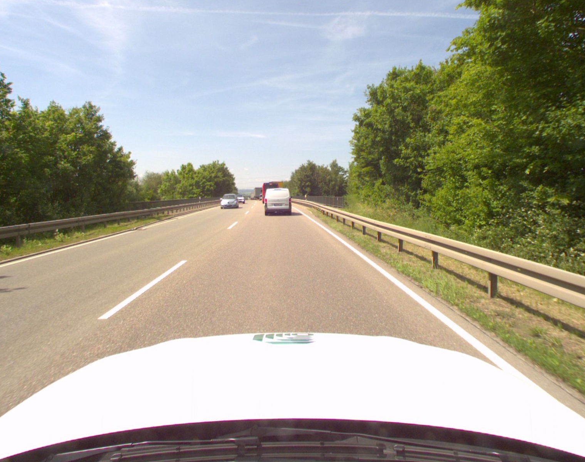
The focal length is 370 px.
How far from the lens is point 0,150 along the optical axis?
1573cm

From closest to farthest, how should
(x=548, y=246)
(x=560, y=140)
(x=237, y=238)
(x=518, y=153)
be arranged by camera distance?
(x=560, y=140), (x=548, y=246), (x=518, y=153), (x=237, y=238)

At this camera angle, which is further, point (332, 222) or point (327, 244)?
point (332, 222)

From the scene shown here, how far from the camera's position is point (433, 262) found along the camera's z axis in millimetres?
7609

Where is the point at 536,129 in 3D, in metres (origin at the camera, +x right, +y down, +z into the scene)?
(4.37, -1.81, 6.75)

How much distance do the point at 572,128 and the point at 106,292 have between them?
797cm

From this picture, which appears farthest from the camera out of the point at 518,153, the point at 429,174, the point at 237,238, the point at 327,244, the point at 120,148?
the point at 120,148

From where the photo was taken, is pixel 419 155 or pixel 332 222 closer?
pixel 419 155

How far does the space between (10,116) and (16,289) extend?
13.3m

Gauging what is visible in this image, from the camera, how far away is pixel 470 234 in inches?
424

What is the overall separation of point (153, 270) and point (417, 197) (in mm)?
11026

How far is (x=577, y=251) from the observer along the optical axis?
7284 millimetres

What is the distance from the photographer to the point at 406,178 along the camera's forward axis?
61.5 feet

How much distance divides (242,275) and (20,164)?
14258 mm

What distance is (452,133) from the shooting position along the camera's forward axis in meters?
15.3

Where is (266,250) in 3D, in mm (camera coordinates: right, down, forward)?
(-724, 487, 10017)

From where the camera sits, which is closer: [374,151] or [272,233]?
[272,233]

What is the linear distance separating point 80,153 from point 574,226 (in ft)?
70.4

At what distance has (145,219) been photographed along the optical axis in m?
21.5

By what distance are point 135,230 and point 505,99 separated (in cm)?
1489

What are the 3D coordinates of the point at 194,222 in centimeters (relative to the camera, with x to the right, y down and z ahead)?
(-557, -51, 2092)

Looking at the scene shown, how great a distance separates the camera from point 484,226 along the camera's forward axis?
33.4 feet

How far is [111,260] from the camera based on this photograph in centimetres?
888
